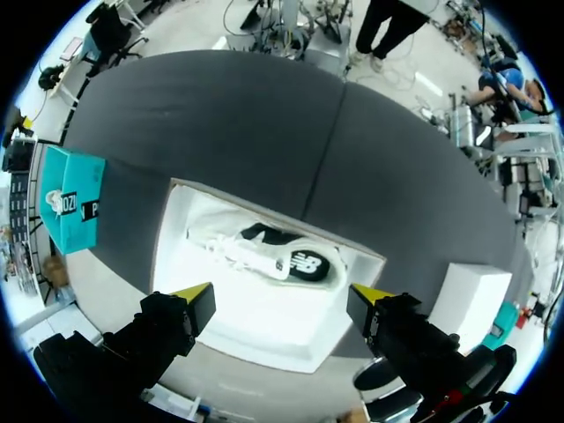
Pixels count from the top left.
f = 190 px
est. distance the surface at column 138, row 304 to the surface at column 162, row 177 ... 39 cm
the surface at column 302, row 179 depth from viewpoint ... 36 cm
the surface at column 162, row 177 distance to camera ... 36 cm
